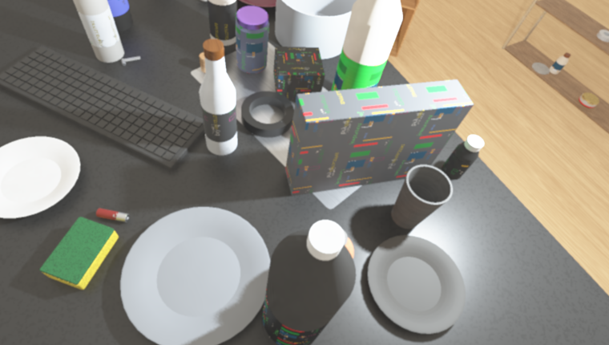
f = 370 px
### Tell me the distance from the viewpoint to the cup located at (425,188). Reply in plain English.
The camera is 66.3 cm from the cup located at (425,188).

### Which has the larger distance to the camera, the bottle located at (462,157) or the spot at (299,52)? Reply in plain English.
That would be the spot at (299,52).

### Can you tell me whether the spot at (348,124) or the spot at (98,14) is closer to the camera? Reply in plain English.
The nearer one is the spot at (348,124).

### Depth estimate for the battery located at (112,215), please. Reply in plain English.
60.8 cm from the camera.

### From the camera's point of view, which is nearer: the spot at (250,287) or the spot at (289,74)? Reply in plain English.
the spot at (250,287)

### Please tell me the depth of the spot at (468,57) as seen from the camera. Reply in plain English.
About 211.0 cm.

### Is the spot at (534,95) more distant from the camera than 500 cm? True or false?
false

